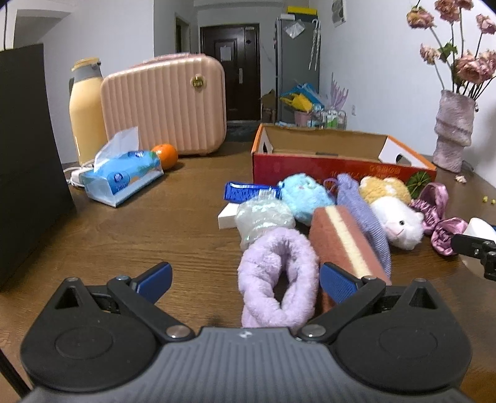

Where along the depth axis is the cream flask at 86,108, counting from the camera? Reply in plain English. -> The camera is separated from the cream flask at 86,108 by 46.6 centimetres.
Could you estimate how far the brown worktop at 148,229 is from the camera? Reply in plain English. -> The brown worktop at 148,229 is at a depth of 29.9 centimetres.
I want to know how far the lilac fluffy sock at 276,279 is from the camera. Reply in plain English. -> The estimated depth of the lilac fluffy sock at 276,279 from the camera is 17.5 centimetres.
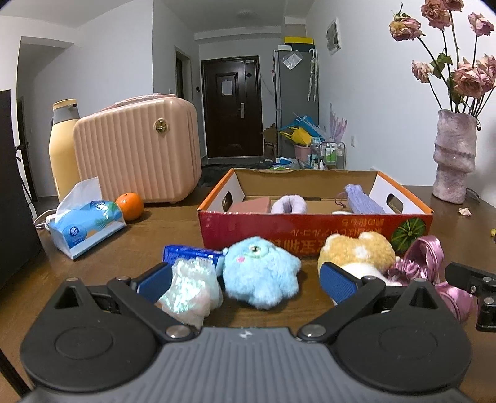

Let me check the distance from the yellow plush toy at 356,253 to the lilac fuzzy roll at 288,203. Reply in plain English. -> The distance separating the yellow plush toy at 356,253 and the lilac fuzzy roll at 288,203 is roughly 15.9 centimetres.
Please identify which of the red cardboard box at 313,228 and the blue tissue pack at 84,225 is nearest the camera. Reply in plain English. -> For the red cardboard box at 313,228 versus the blue tissue pack at 84,225, closer to the camera is the red cardboard box.
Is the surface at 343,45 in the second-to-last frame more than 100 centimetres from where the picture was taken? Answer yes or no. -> yes
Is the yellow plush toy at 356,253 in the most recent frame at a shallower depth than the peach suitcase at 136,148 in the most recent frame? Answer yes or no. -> yes
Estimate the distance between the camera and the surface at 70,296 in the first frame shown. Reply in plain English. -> The camera sees the surface at 70,296 in the first frame shown at a depth of 7.2 centimetres.
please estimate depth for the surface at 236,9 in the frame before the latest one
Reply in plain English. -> The range from the camera to the surface at 236,9 in the frame before the latest one is 334.4 centimetres.
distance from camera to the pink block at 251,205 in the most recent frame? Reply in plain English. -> Seen from the camera, the pink block at 251,205 in the most recent frame lies at a depth of 38.1 centimetres.
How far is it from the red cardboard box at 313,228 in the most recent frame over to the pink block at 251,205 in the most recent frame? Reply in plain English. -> distance from the red cardboard box at 313,228 in the most recent frame to the pink block at 251,205 in the most recent frame is roughly 13.0 centimetres
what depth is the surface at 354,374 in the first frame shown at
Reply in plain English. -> Relative to the camera, the surface at 354,374 in the first frame shown sits at a depth of 4.0 centimetres.
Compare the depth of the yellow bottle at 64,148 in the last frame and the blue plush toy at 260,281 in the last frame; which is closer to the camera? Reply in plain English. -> Between the yellow bottle at 64,148 in the last frame and the blue plush toy at 260,281 in the last frame, the one more in the foreground is the blue plush toy.
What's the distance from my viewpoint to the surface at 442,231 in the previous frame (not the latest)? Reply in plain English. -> The surface at 442,231 in the previous frame (not the latest) appears at a camera distance of 23.0 centimetres.
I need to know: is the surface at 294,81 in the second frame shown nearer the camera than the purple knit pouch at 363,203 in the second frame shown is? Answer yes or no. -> no
